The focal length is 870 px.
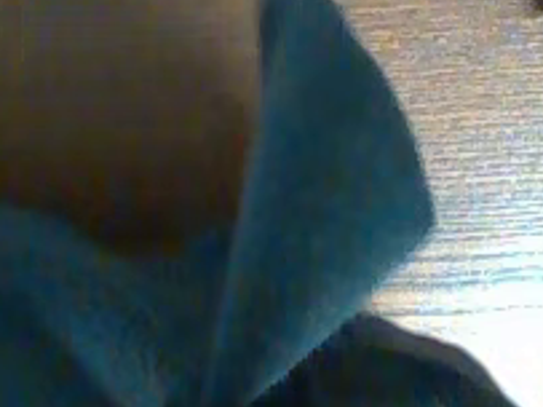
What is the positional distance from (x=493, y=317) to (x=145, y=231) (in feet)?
0.397

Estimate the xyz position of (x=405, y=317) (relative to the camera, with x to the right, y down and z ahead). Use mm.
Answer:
(44, 38, 303)

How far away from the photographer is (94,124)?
29.5 centimetres

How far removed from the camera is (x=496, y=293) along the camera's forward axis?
0.983 feet

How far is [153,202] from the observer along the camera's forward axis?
0.985 ft

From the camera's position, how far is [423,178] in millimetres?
269

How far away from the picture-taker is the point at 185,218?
0.301 meters

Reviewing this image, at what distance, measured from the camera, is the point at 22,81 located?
0.963ft

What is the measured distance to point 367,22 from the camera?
0.924 ft

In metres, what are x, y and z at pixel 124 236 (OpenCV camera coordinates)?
(-0.052, 0.012, 0.304)

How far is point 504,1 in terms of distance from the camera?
27.7 centimetres

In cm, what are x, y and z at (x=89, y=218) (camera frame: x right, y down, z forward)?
(-6.5, 0.5, 30.3)

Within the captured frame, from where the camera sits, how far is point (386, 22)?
0.923 feet
